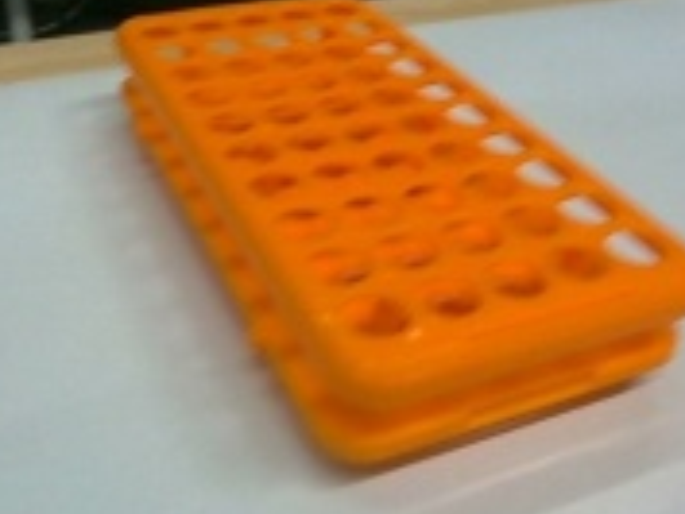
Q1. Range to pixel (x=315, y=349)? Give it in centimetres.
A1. around 22.3 cm

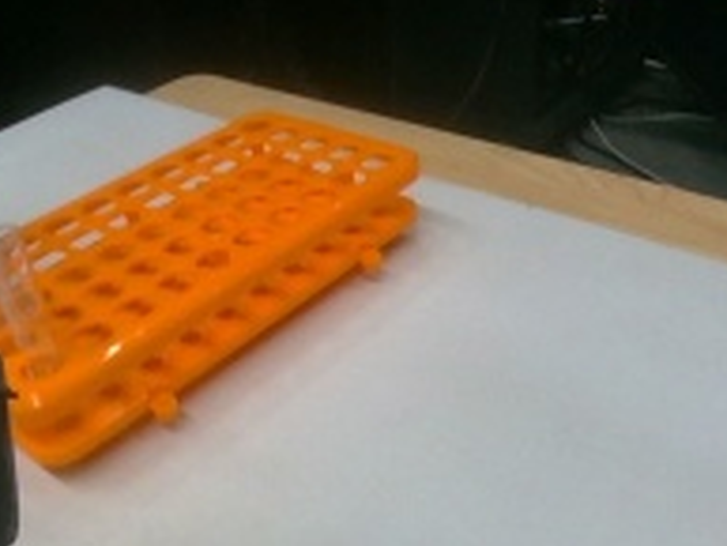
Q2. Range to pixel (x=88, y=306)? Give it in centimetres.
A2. around 33.6 cm

